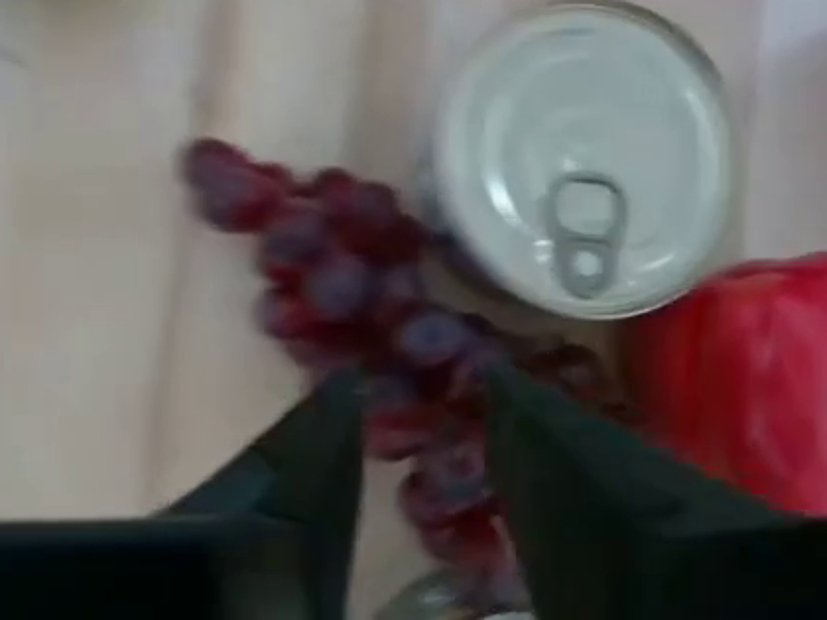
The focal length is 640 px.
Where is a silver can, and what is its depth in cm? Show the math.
Pixel: (577, 160)
Endpoints: (536, 306), (636, 7)
Size in pixels = sqrt((636 - 536)^2 + (306 - 7)^2) = 315 px
Actual size: about 9.0 cm
Depth = focal length * actual size / size in pixels = 640 * 9.0 / 315 = 18.3 cm
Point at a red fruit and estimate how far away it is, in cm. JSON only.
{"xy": [802, 374], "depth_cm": 15.7}
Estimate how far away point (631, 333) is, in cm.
20.5
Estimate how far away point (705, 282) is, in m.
0.185
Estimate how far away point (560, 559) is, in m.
0.075
